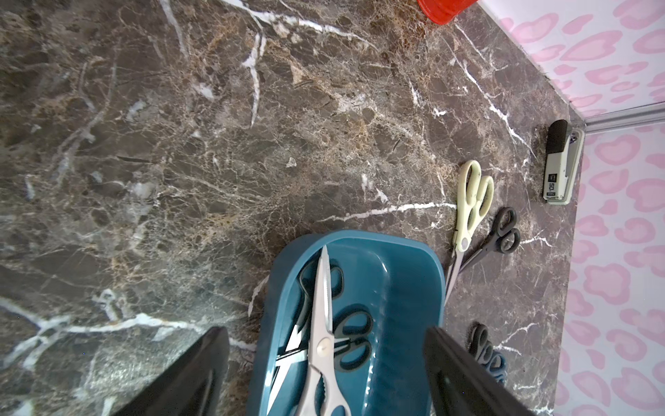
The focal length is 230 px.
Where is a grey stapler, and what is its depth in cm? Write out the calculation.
Position in the image: (564, 145)
Endpoints: (546, 160), (578, 165)
Size in pixels = √((578 - 546)² + (165 - 160)²) = 32 px
Physical size ≈ 6.1 cm
Distance = focal length · physical size / size in pixels = 230 · 6.1 / 32 = 43.8 cm
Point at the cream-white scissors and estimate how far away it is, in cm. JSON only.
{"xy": [474, 191], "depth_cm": 33.2}
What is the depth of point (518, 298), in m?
0.436
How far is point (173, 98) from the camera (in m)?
0.166
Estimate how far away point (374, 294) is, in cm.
25.7
